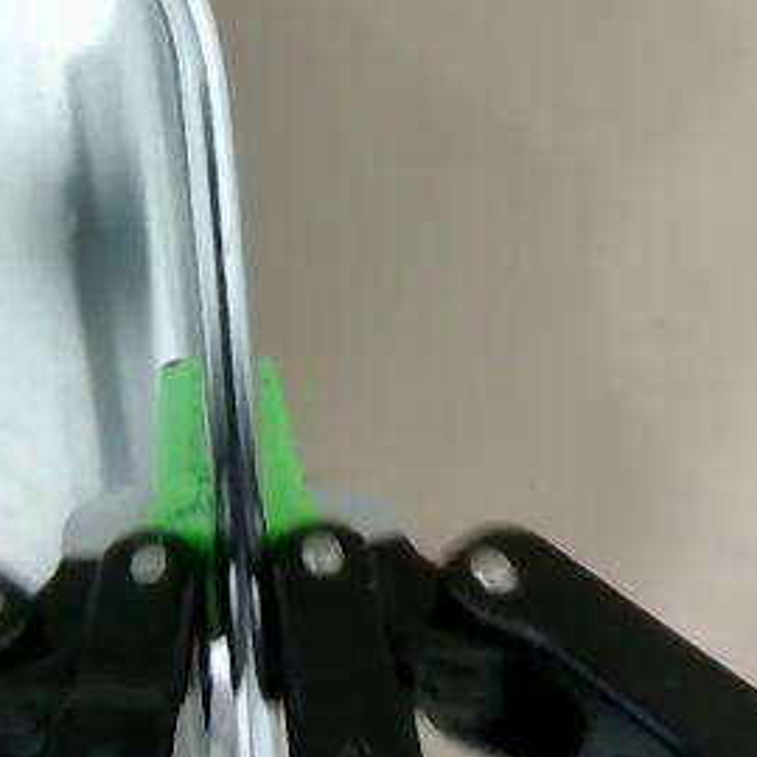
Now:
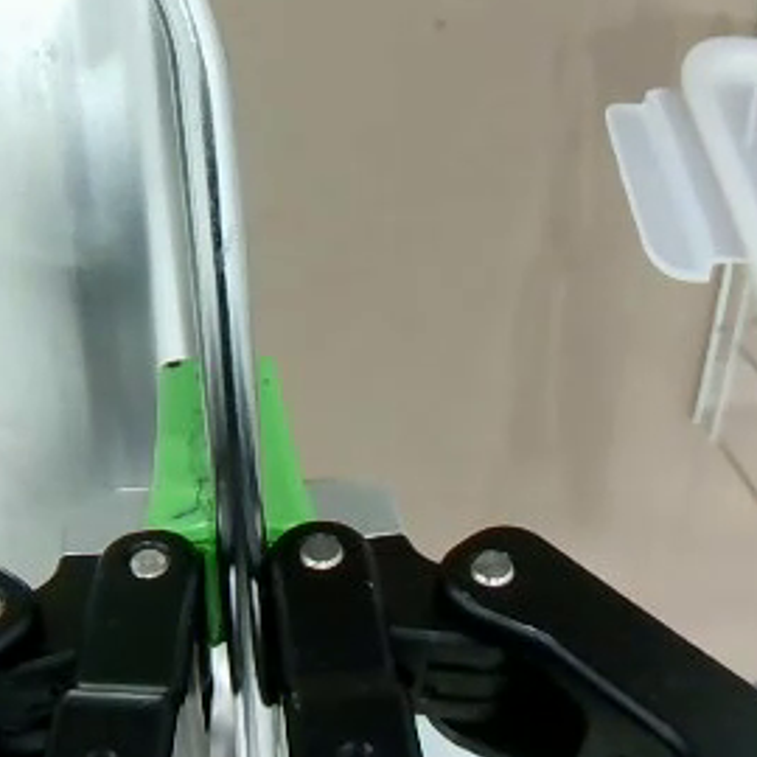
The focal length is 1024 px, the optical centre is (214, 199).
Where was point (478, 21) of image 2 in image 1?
[716, 314]
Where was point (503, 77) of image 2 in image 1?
[742, 386]
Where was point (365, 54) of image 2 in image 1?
[540, 386]
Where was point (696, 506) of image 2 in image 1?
out of view
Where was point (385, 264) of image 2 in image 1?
hidden
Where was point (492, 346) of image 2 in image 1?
hidden
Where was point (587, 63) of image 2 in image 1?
out of view
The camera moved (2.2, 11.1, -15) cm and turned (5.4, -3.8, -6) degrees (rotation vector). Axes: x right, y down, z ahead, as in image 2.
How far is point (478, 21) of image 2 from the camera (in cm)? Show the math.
Match in image 1: (716, 314)
Lens distortion: too large to triangulate
Depth by eye ≈ 32.8 cm
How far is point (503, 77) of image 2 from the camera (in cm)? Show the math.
Match in image 1: (742, 386)
Lens distortion: too large to triangulate
Depth by eye ≈ 33.3 cm
